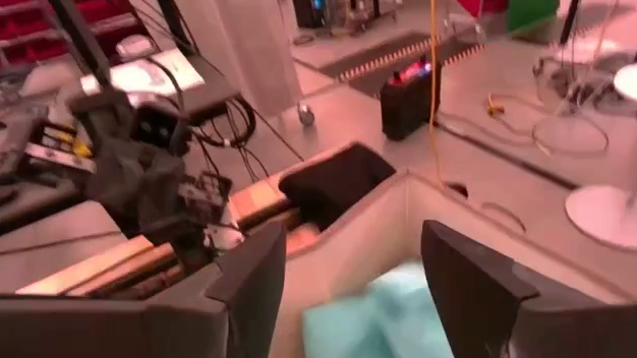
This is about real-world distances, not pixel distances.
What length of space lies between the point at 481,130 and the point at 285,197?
1954 mm

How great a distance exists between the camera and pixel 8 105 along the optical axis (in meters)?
3.293

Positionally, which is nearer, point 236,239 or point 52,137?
point 52,137

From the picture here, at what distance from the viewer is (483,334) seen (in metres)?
0.070

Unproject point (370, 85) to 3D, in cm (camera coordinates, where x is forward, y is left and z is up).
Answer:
(293.7, -46.9, 83.2)

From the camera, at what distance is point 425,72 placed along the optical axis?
2077 mm

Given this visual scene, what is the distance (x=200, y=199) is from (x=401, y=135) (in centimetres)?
198.1

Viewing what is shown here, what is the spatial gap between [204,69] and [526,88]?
2550mm

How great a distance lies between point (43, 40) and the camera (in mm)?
3371

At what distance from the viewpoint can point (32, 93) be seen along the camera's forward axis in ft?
11.141

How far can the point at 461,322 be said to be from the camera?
0.079 metres

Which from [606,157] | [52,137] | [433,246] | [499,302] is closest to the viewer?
[499,302]

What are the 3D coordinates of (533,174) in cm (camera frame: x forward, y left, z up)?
(180.1, -119.2, 2.6)

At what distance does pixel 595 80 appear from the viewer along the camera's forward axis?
225.4 centimetres

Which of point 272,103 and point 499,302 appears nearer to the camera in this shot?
point 499,302

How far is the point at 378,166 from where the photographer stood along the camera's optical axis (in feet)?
2.050

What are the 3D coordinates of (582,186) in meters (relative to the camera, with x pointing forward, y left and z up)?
(1.678, -1.368, -0.039)

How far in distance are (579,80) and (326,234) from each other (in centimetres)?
274.7

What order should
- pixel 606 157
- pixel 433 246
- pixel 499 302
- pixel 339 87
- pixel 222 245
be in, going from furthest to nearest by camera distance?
pixel 339 87 > pixel 606 157 > pixel 222 245 > pixel 433 246 > pixel 499 302

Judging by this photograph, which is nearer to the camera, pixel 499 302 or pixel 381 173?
pixel 499 302

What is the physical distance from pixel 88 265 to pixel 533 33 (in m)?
3.897

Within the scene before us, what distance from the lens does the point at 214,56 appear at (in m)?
1.901

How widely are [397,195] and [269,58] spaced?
6.339ft
